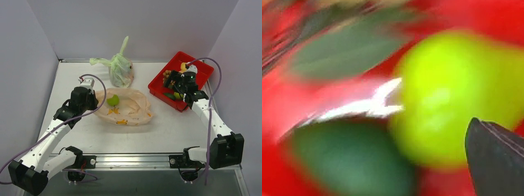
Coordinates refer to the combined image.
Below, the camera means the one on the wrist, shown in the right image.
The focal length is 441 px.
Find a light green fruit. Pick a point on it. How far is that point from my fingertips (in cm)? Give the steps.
Where the fingertips would meet: at (332, 123), depth ~ 14.9 cm
Light green fruit: at (466, 93), depth ~ 22.6 cm
Forward = object depth - fingertip depth = 22.6 - 14.9 = 7.7 cm
Right of the fingertips ~ 6.8 cm
Down from the fingertips ~ -0.6 cm
Total distance = sqrt(forward**2 + right**2 + down**2) = sqrt(7.7**2 + 6.8**2 + (-0.6)**2) = 10.3 cm
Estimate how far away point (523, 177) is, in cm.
10.2
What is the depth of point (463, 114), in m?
0.228
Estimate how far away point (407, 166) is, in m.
0.254
